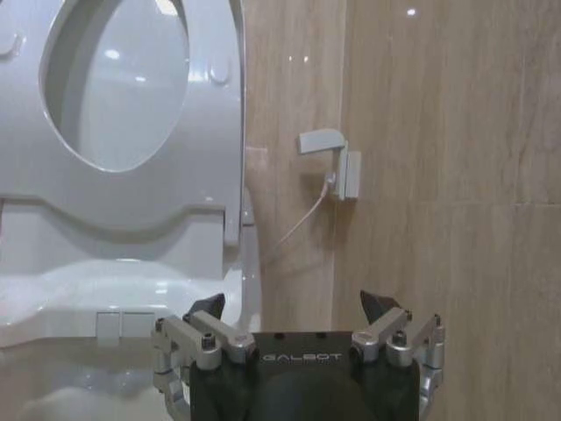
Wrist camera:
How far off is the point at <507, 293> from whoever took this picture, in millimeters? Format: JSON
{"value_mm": 317}
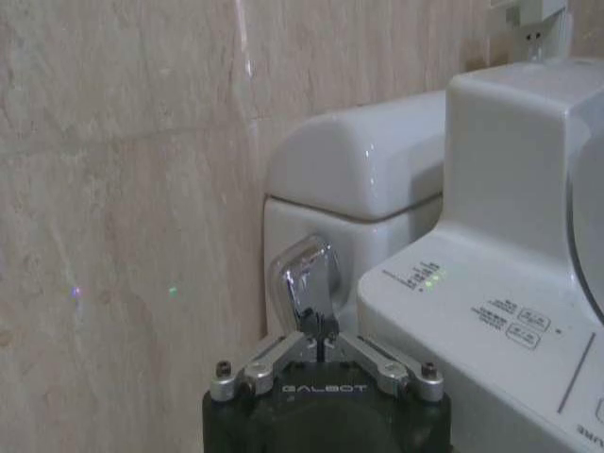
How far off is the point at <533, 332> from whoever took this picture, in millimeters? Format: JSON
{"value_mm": 143}
